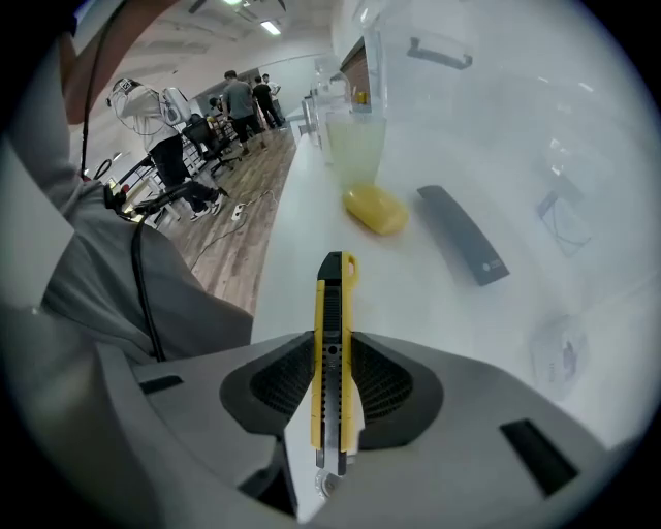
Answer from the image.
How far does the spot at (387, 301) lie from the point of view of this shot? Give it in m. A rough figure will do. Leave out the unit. 0.16
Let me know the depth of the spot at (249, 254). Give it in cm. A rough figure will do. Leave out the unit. 117
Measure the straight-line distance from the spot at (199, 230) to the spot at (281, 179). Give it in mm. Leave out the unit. 1132
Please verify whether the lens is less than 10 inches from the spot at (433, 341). Yes.
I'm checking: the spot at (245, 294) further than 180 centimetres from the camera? No.
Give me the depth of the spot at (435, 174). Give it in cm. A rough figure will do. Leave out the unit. 26
